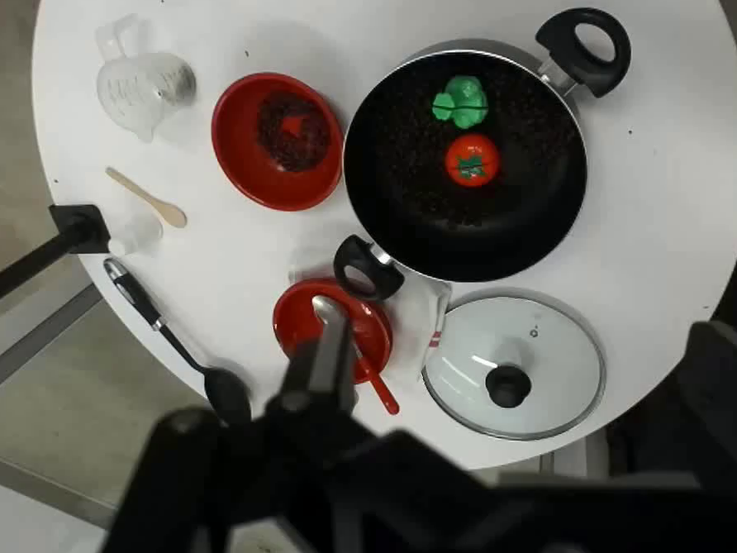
Depth of the bowl at column 238, row 151 from the viewer?
=> 73.3 cm
which one is more distant the spot at pixel column 99, row 339 or the worktop at column 650, row 245
=> the spot at pixel column 99, row 339
how far away is the pot at column 469, row 237 from the camera in this shot
=> 70.0 cm
What distance separates the spot at pixel column 273, row 139 from the camera?
=> 74.4 cm
Can you see whether the spot at pixel column 606, row 369 or the spot at pixel column 30, row 434 is farther from the camera?
=> the spot at pixel column 30, row 434
Find the depth of the spot at pixel column 500, row 402.
=> 75.1 cm
Guess how far the spot at pixel column 583, row 210 is from the lens.
=> 65.9 cm
Depth to the spot at pixel column 282, row 11, please.
=> 67.2 cm
